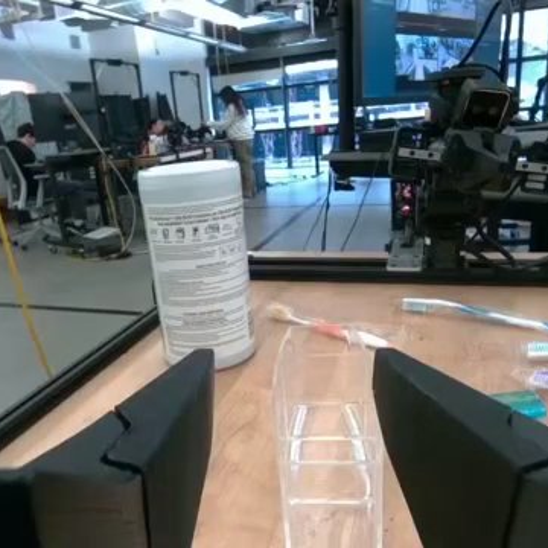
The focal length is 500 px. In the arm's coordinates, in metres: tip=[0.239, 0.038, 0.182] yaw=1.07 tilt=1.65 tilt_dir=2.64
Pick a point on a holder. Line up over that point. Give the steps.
Holder: at (329, 455)
Spot straight below the gripper: below the image
Gap right in the image ≈ 0.035 m
Gap up in the image ≈ 0.227 m
Image right, in the arm's axes = (cos(yaw), sin(yaw)) = (cos(1.07), sin(1.07)) = (0.480, 0.877)
Image up, in the arm's axes = (-sin(yaw), cos(yaw)) = (-0.877, 0.480)
Move = gap right * image right + gap up * image up = 0.035 * (0.480, 0.877) + 0.227 * (-0.877, 0.480) = (-0.182, 0.140) m
Goal = tip + move = (0.239, 0.038) + (-0.182, 0.140) = (0.057, 0.178) m
Distance to move = sqrt((-0.182)^2 + 0.140^2) = 0.230 m
Lined up before the move (within 0.02 m)? 0.230 >= 0.02, so no
